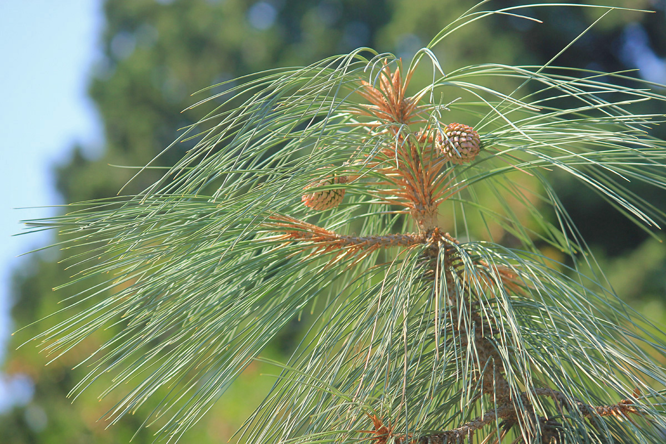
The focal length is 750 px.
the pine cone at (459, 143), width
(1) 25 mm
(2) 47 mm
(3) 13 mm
1

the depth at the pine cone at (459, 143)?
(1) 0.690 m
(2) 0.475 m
2

